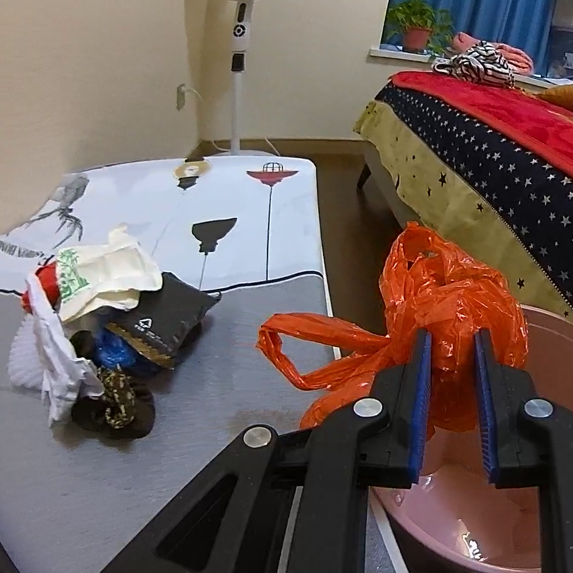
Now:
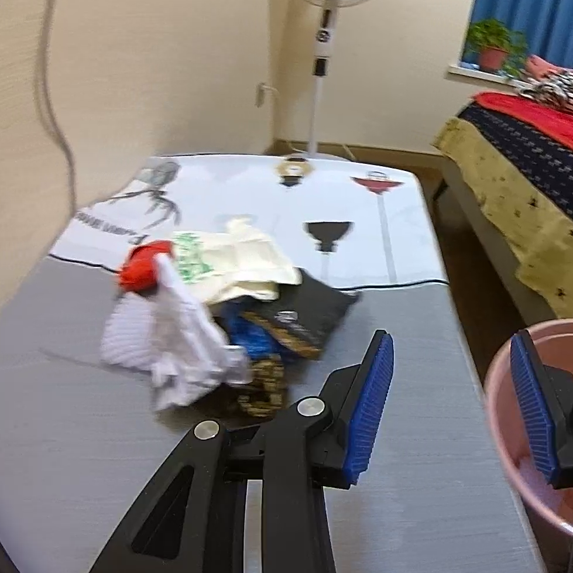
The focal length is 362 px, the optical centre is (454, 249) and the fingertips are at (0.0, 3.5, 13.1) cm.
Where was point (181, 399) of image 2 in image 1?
[55, 414]
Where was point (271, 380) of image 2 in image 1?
[116, 391]
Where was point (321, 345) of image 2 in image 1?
[173, 351]
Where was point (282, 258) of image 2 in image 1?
[150, 264]
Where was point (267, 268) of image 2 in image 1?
[135, 276]
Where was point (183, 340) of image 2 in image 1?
[47, 356]
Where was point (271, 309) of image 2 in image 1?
[133, 318]
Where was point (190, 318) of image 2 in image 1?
[48, 334]
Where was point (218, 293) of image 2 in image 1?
[83, 306]
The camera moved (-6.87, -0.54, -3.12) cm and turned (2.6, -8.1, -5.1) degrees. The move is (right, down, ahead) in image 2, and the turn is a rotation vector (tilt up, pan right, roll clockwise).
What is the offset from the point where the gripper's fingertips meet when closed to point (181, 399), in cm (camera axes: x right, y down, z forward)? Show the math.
Same point in image 1: (55, 414)
Lens distortion: too large to triangulate
Depth ≈ 14.5 cm
Right of the camera ≈ -15.2 cm
Down from the camera ≈ 8.3 cm
Offset = (right, down, depth) - fingertips = (-15.2, 8.3, 14.5) - (0.0, 3.5, 13.1) = (-15.2, 4.8, 1.4) cm
Between the fingers? no
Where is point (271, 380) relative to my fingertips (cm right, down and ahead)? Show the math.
Same point in image 1: (116, 391)
Lens distortion: too large to triangulate
Depth ≈ 17.1 cm
Right of the camera ≈ -10.1 cm
Down from the camera ≈ 7.2 cm
Offset = (right, down, depth) - fingertips = (-10.1, 7.2, 17.1) - (0.0, 3.5, 13.1) = (-10.1, 3.7, 4.0) cm
Between the fingers? no
